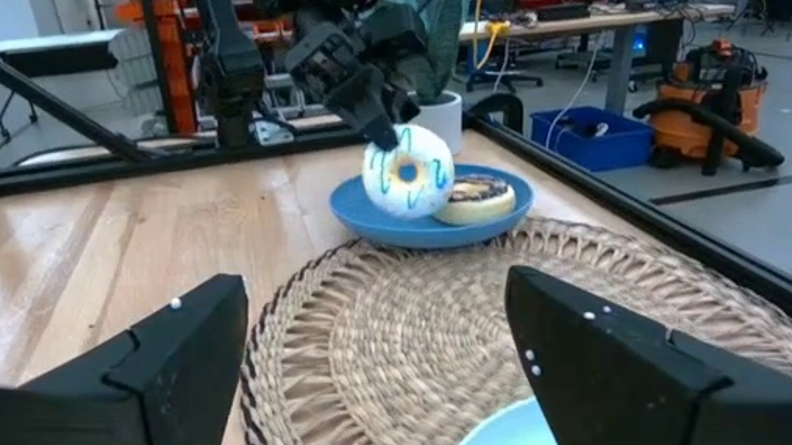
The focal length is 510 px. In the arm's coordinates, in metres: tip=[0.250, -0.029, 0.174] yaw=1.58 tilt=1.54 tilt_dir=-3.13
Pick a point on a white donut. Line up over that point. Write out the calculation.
White donut: pixel (406, 197)
Where the gripper would land: below the picture
Gap right in the picture ≈ 0.046 m
Gap up in the picture ≈ 0.318 m
Picture right, in the arm's axes = (cos(yaw), sin(yaw)) = (cos(1.58), sin(1.58)) = (-0.009, 1.000)
Picture up, in the arm's axes = (-sin(yaw), cos(yaw)) = (-1.000, -0.009)
Move = gap right × picture right + gap up × picture up = 0.046 × (-0.009, 1.000) + 0.318 × (-1.000, -0.009) = (-0.318, 0.043) m
Target = tip + move = (0.250, -0.029) + (-0.318, 0.043) = (-0.068, 0.014) m
Distance to move = √((-0.318)² + 0.043²) = 0.321 m
Lined up to begin with (within 0.02 m)? 0.321 ≥ 0.02, so no
